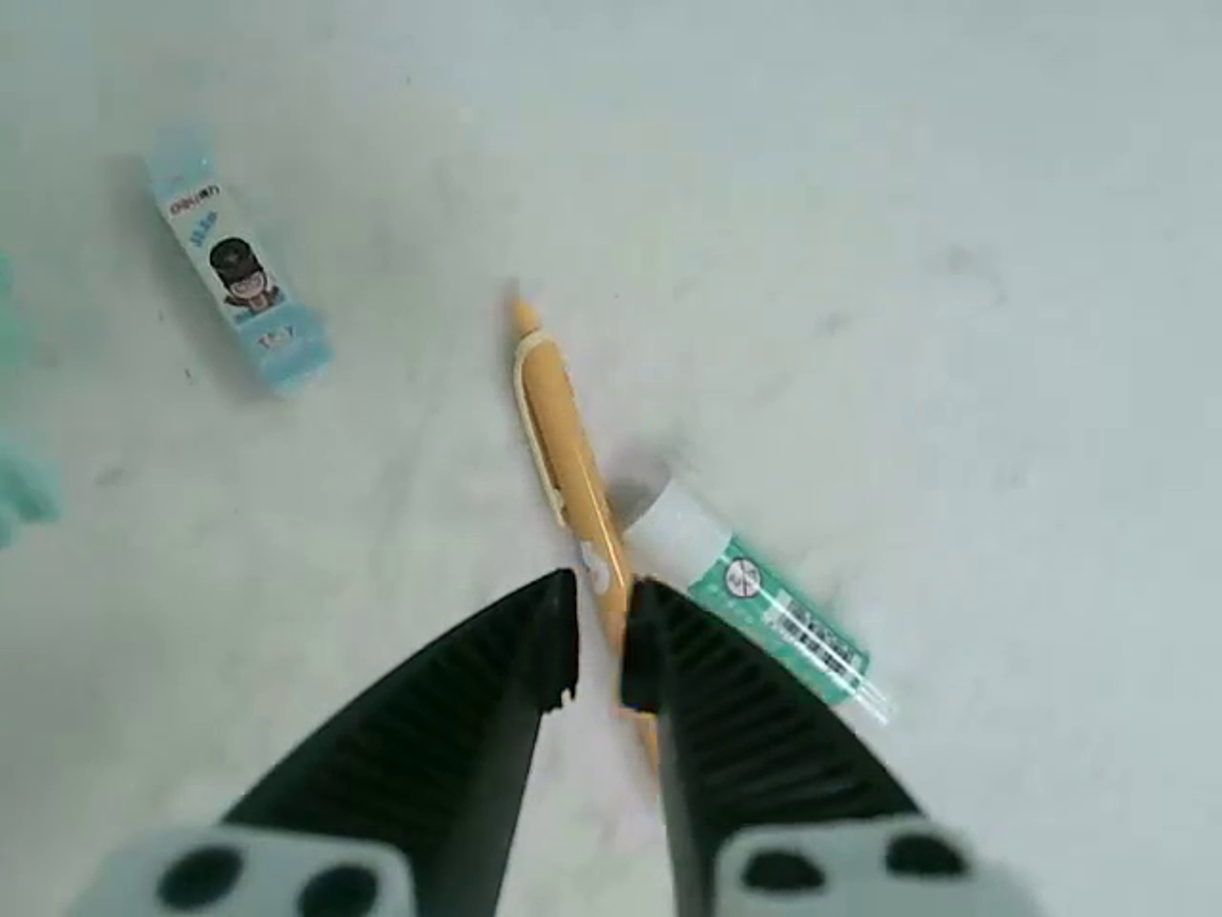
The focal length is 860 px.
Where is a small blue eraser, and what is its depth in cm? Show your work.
Position in the image: (281, 335)
Endpoints: (201, 277), (259, 243)
Span in pixels = √((259 − 201)² + (277 − 243)²) = 67 px
Actual span ≈ 1.5 cm
Depth = focal length × actual span ÷ span in pixels = 860 × 1.5 ÷ 67 = 19.3 cm
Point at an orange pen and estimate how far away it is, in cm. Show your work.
Position in the image: (558, 440)
Endpoints: (544, 484), (595, 468)
Span in pixels = √((595 − 544)² + (484 − 468)²) = 53 px
Actual span ≈ 1.4 cm
Depth = focal length × actual span ÷ span in pixels = 860 × 1.4 ÷ 53 = 22.7 cm
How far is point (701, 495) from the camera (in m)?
0.234
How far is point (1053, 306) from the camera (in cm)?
25.8
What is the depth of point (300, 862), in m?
0.073
